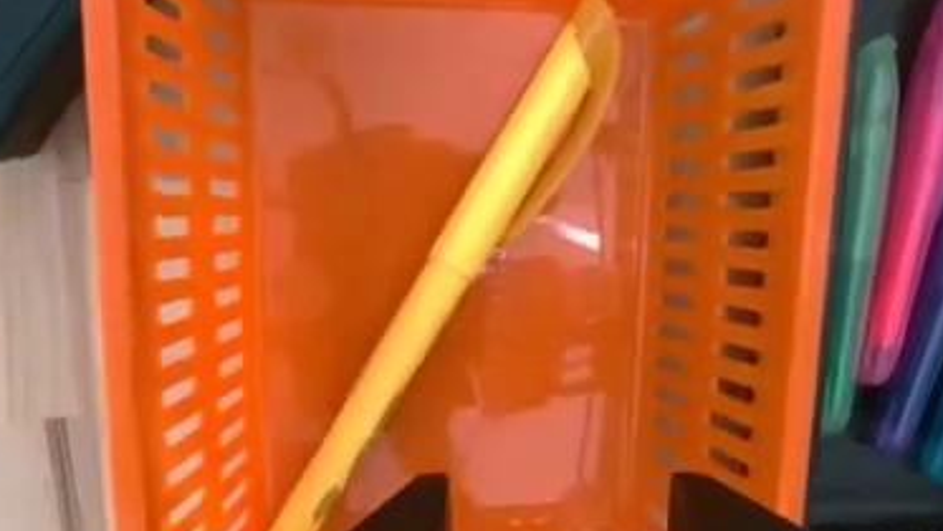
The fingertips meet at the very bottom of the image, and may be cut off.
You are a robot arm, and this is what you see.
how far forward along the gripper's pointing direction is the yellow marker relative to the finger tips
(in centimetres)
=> 6.9 centimetres
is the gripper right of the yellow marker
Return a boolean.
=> true
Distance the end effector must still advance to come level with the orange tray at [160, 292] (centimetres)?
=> 3.0 centimetres
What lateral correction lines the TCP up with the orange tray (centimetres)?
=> left 6.3 centimetres
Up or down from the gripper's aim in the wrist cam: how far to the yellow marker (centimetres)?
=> up 1.8 centimetres
